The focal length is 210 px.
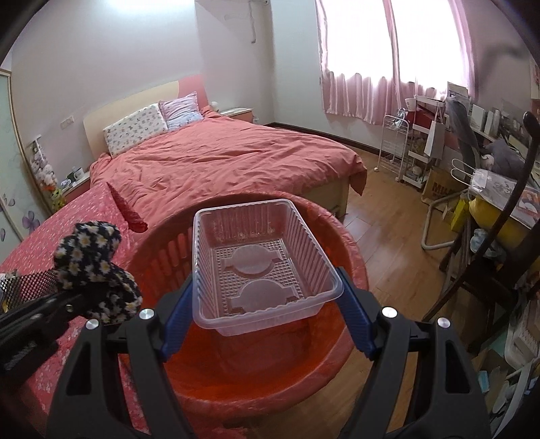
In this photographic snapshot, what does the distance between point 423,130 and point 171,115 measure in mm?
2398

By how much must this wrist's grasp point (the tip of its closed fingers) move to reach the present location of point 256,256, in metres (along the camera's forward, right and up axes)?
(0.018, -0.010, 0.011)

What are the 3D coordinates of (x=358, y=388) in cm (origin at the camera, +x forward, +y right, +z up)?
(55.7, 35.3, -65.5)

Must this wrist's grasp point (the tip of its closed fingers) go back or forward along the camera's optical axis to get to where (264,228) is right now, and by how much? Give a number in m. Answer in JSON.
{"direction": "forward", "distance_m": 0.031}

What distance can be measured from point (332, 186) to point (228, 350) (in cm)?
93.1

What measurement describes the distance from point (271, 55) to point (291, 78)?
0.55m

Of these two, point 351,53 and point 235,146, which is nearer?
point 235,146

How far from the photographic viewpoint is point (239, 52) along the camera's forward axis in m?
2.12

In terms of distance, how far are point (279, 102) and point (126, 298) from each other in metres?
3.23

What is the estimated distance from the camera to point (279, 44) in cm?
213.0

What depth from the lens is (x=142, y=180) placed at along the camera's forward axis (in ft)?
3.31

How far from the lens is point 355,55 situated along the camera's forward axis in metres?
1.52

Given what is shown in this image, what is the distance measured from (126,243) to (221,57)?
2.75m

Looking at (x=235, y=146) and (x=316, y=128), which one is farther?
(x=316, y=128)

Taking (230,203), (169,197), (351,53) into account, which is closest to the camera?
(230,203)

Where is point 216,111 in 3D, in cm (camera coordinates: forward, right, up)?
(227.1, -64.7, 135.7)

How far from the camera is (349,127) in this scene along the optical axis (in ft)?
7.07

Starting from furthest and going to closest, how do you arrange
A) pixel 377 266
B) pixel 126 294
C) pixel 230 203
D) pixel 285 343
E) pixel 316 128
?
pixel 316 128
pixel 377 266
pixel 285 343
pixel 230 203
pixel 126 294

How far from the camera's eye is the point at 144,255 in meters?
0.23

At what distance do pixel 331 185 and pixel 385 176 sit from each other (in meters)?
1.02

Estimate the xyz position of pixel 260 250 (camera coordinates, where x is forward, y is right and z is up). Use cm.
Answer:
(15.1, -0.6, -2.2)

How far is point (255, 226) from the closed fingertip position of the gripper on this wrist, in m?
0.04

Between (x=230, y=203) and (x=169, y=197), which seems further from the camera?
(x=169, y=197)

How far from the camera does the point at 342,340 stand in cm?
13.2

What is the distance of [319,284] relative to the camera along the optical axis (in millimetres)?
112

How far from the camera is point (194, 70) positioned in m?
1.93

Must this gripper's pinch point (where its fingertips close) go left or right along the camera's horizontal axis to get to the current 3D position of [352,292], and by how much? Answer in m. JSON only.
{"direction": "right", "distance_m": 0.038}
